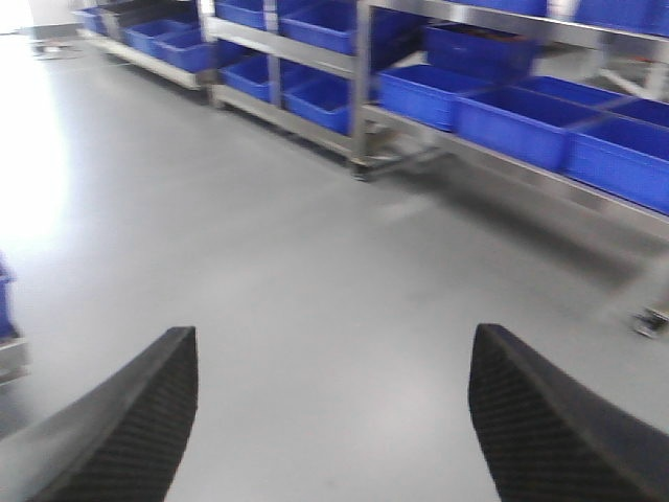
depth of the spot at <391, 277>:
1.9m
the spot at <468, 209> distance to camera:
2.3m
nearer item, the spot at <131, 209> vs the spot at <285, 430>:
the spot at <285, 430>
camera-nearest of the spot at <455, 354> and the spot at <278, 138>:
the spot at <455, 354>
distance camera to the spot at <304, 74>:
2.7m
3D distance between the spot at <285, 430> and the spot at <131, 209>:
1.3m
